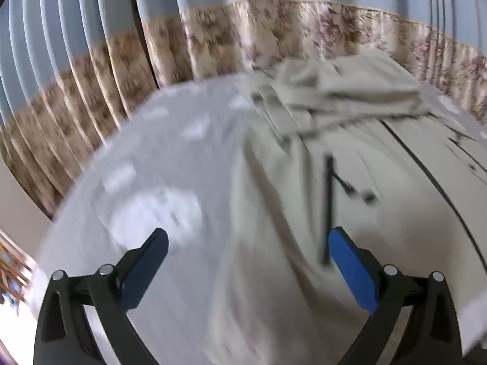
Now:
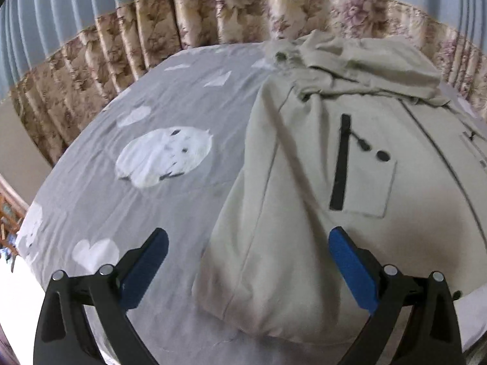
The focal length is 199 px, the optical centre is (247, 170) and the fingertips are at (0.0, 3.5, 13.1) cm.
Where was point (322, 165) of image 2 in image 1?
[307, 220]
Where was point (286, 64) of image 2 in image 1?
[263, 106]
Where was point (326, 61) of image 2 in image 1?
[303, 97]
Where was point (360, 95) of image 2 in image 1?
[341, 126]
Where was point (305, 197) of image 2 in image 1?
[293, 258]
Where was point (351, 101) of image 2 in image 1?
[332, 135]
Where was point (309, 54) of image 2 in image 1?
[285, 92]
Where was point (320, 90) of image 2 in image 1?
[300, 130]
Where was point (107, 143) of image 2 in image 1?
[97, 207]
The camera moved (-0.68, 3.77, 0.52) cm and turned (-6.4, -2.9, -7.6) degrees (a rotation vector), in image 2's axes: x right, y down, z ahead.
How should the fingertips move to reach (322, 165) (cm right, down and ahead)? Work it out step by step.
Match in image 1: (307, 220)
Lens distortion: too large to triangulate
Depth ≈ 16.1 cm
Right of the camera ≈ 6.3 cm
Down from the camera ≈ -0.5 cm
From the fingertips = (right, down, depth) − fingertips = (6.3, -0.5, 16.1) − (0.0, 3.5, 13.1) = (6.3, -4.0, 3.0) cm
Between the fingers? no
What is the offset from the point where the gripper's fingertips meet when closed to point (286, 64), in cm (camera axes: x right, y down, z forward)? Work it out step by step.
Match in image 1: (263, 106)
Lens distortion: too large to triangulate
Depth ≈ 27.3 cm
Right of the camera ≈ 6.0 cm
Down from the camera ≈ -16.4 cm
From the fingertips = (right, down, depth) − fingertips = (6.0, -16.4, 27.3) − (0.0, 3.5, 13.1) = (6.0, -19.9, 14.2) cm
Between the fingers? no
